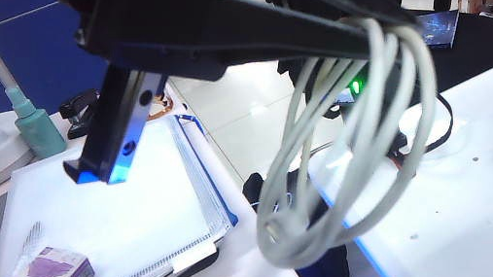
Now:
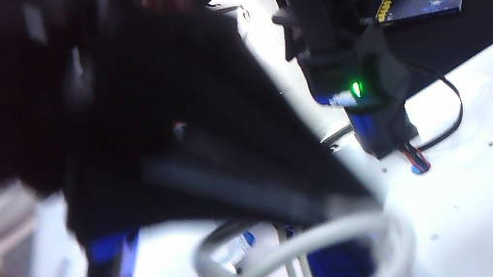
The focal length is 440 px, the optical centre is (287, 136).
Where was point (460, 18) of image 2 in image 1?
[450, 53]
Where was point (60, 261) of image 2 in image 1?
[32, 224]
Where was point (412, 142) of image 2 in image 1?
[401, 150]
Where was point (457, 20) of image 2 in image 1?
[447, 55]
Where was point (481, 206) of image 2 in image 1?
[462, 213]
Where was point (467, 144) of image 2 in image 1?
[453, 156]
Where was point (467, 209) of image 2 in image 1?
[448, 214]
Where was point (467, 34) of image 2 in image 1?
[455, 69]
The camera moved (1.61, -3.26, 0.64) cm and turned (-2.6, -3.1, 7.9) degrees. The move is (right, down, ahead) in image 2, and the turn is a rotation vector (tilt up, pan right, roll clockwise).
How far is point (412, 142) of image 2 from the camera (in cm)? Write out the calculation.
Match in image 1: (401, 150)
Lens distortion: small
With the camera's turn undone = (401, 150) rotated by (2.6, 3.1, -7.9) degrees = (426, 112)
Parallax in y = 112 - 142 = -30 px
Pixels from centre = 112 - 136 = -24 px
Depth = (focal length * move down - pixels from centre * move ahead) / parallax = (440 * (-3.26) - (-24) * 0.64) / (-30) = (-1434.4 - (-15.36)) / (-30) = -1419.04 / (-30) = 47.3 cm
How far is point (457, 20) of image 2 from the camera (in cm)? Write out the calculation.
Match in image 1: (447, 55)
Lens distortion: small
With the camera's turn undone = (447, 55) rotated by (2.6, 3.1, -7.9) degrees = (462, 9)
Parallax in y = 9 - 20 = -11 px
Pixels from centre = 9 - 136 = -127 px
Depth = (focal length * move down - pixels from centre * move ahead) / parallax = (440 * (-3.26) - (-127) * 0.64) / (-11) = (-1434.4 - (-81.28)) / (-11) = -1353.12 / (-11) = 123.0 cm
